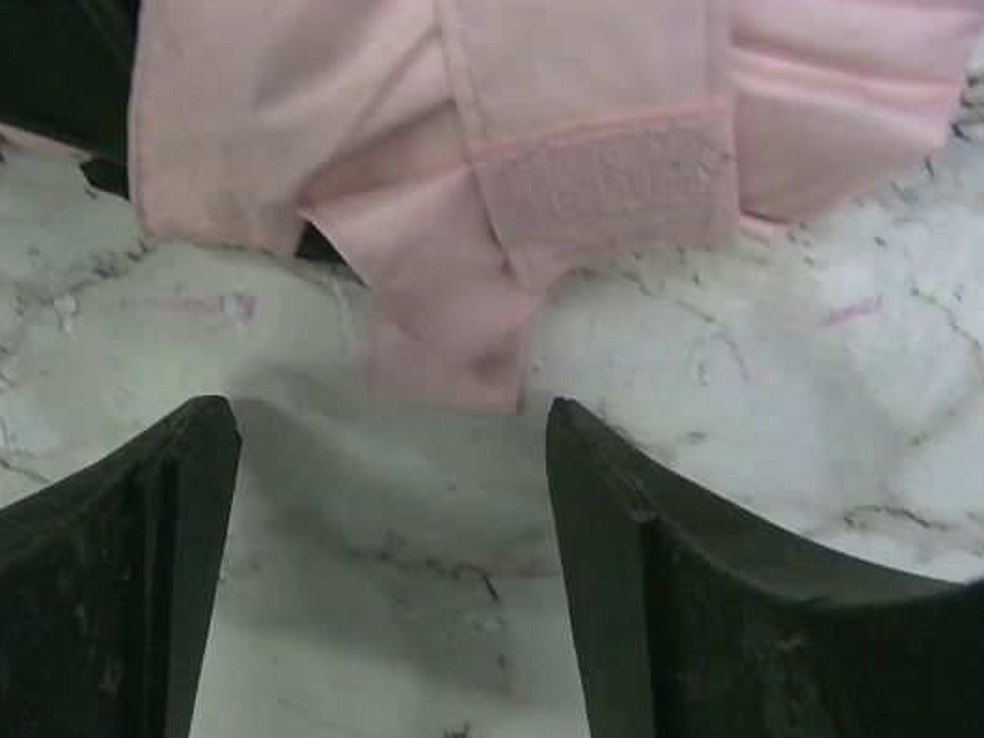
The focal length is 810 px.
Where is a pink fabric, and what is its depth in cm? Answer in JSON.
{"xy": [530, 69], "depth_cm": 9.1}
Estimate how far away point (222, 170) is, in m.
0.103
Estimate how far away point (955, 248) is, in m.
0.144
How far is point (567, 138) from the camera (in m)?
0.095
